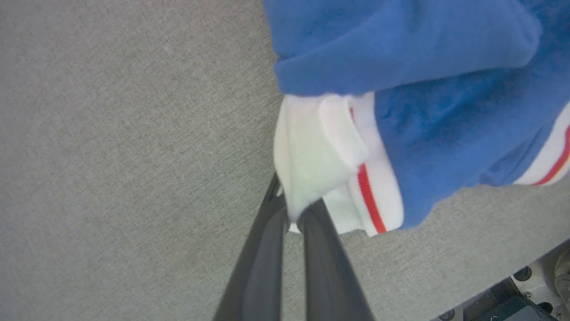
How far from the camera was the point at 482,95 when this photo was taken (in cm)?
9.5

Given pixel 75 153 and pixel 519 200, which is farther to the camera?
pixel 75 153

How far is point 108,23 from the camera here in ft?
0.425

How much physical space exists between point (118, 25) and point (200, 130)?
0.084m

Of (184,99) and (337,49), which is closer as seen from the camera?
(337,49)

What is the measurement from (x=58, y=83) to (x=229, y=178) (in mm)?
134

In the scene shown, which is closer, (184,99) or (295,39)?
(295,39)

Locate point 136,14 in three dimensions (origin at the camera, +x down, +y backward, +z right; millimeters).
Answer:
(-84, -126, -89)

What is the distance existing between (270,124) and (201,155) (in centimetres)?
4.6

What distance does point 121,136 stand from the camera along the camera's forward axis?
0.438ft

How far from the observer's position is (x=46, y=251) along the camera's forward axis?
0.153 meters

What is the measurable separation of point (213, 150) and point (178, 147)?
0.86 inches

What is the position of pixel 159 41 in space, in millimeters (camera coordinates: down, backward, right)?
(-66, -125, -73)

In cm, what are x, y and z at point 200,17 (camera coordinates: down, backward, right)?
(-7.7, -12.1, -4.7)

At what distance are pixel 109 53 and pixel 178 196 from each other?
98mm

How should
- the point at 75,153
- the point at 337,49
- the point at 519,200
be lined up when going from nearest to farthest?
1. the point at 337,49
2. the point at 519,200
3. the point at 75,153

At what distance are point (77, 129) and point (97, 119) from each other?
0.018 meters

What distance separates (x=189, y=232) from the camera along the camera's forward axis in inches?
5.32

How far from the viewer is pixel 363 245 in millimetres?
126

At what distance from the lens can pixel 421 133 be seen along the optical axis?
0.102 m

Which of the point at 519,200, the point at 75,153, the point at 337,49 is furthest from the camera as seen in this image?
the point at 75,153

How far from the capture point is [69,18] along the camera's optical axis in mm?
135

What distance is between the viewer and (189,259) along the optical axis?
0.452 feet
